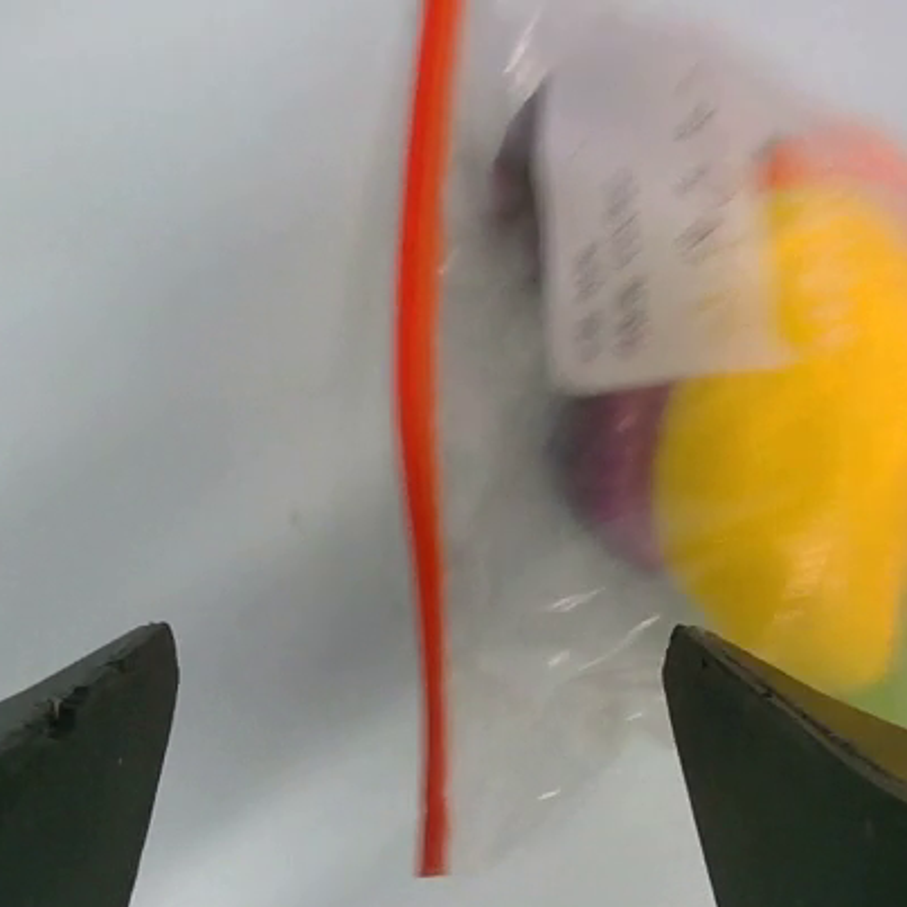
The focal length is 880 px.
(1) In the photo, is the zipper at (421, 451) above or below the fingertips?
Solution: above
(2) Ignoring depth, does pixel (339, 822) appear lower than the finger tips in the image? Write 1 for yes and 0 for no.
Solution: 1
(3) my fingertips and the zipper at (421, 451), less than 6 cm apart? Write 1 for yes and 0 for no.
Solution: 0
